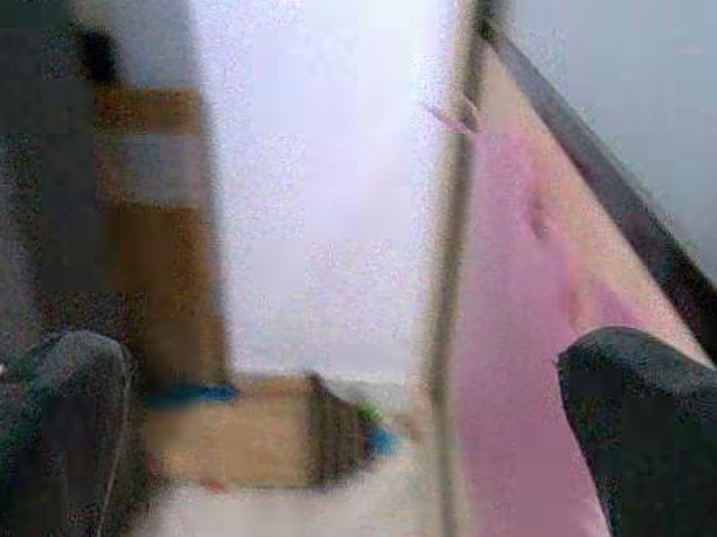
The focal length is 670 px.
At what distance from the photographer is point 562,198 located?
0.47 m

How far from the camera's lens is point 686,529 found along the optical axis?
2.92 inches

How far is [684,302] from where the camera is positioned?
28.2 centimetres

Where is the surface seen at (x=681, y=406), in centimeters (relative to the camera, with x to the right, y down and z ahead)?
(3.5, 1.5, 7.6)

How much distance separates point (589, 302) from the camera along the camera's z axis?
1.293 feet

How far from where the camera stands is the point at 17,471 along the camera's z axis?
6.0 centimetres

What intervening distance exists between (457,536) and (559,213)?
490 mm

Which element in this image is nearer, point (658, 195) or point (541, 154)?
point (658, 195)

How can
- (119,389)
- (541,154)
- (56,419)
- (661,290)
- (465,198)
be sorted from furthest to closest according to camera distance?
(465,198), (541,154), (661,290), (119,389), (56,419)

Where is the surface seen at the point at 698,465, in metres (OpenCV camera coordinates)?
(0.036, 0.021, 0.072)

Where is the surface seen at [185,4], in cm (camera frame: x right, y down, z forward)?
(-23.2, -35.3, 89.9)

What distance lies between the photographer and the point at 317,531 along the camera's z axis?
3.087 ft

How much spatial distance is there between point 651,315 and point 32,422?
0.967 feet

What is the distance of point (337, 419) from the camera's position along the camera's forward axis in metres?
1.07

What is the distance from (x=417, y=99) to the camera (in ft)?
3.12

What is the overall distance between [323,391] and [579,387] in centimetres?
103.1

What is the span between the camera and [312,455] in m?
1.00

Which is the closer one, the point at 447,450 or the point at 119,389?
the point at 119,389

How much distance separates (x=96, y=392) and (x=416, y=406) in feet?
3.56

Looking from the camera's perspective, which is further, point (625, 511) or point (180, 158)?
point (180, 158)

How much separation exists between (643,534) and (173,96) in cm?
93.1

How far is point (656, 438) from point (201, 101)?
0.94 meters

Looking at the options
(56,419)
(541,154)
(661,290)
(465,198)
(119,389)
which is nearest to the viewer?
(56,419)
